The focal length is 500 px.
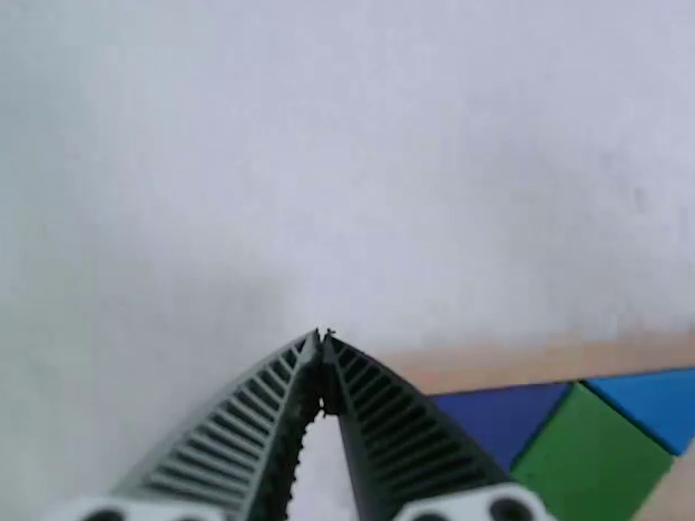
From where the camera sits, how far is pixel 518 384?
0.492ft

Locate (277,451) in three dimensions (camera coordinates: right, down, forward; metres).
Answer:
(-0.012, 0.034, 0.089)

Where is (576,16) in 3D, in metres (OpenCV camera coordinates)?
(0.076, -0.082, 0.168)

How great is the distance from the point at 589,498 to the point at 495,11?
6.02 inches

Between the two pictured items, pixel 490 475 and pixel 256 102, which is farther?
pixel 256 102

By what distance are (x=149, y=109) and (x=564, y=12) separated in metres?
0.139

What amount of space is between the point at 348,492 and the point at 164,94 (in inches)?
5.27

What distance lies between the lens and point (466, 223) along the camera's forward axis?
0.157 m

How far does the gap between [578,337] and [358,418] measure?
0.088 m

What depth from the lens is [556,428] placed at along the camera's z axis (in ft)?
0.471

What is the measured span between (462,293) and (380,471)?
0.258 ft

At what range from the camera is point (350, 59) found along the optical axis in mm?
164

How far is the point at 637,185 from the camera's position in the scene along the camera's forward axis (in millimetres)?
161

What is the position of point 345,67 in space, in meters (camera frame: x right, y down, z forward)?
(-0.001, -0.063, 0.163)

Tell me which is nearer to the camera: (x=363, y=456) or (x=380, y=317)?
(x=363, y=456)

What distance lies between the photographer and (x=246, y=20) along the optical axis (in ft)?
0.540

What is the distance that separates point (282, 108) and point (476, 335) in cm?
9.3

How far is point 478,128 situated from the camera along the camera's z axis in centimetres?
16.2

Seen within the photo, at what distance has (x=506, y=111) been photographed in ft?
0.534

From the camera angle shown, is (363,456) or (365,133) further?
(365,133)

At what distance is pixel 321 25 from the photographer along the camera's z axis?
165 mm
